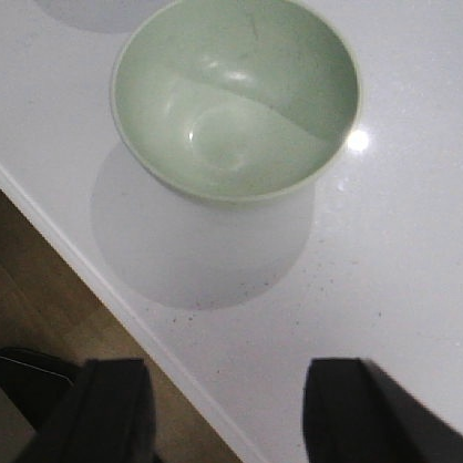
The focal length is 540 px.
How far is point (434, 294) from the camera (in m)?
0.315
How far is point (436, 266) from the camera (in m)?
0.320
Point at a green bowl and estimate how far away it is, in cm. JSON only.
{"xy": [235, 94], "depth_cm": 35.1}
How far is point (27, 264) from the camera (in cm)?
114.2
